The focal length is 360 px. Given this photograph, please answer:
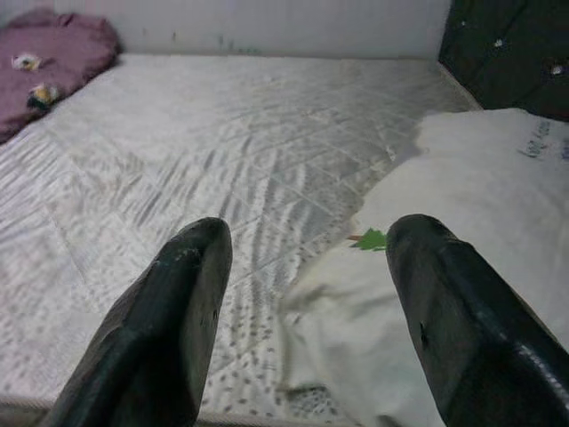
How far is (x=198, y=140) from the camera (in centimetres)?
87.0

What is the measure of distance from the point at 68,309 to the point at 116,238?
0.460ft

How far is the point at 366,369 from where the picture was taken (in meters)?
0.361

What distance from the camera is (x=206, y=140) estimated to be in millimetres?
870

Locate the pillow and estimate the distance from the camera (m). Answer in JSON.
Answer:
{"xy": [507, 205], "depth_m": 0.410}

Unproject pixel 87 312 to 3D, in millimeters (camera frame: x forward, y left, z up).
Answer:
(486, 267, -131)

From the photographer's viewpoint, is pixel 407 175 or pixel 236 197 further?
pixel 236 197

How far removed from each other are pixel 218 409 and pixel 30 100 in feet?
3.288

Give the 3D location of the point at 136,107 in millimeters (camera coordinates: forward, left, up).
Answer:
(1024, 426, 303)

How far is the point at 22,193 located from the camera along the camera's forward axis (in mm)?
702

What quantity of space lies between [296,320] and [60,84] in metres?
1.084

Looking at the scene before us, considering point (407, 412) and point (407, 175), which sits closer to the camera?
point (407, 412)

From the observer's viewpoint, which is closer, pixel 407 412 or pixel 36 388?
pixel 407 412

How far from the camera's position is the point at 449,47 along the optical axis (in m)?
1.250

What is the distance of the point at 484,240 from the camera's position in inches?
14.89

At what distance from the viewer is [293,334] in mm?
429

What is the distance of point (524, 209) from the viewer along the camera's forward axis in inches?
15.91

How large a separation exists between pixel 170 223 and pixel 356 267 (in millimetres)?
363
